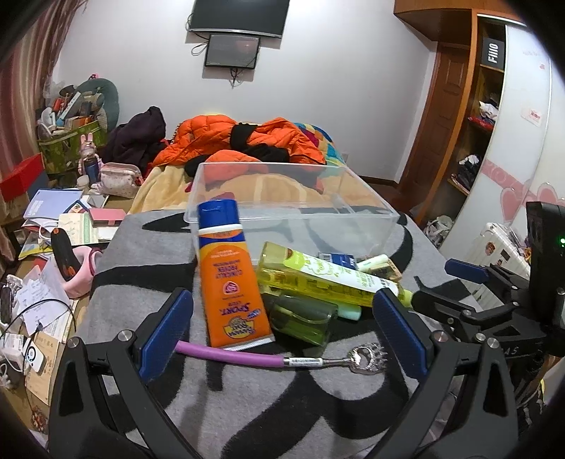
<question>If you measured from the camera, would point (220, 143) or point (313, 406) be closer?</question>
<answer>point (313, 406)</answer>
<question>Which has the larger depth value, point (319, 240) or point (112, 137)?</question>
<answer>point (112, 137)</answer>
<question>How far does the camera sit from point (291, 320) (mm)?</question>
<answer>178</answer>
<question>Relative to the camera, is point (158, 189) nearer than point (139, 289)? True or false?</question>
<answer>false</answer>
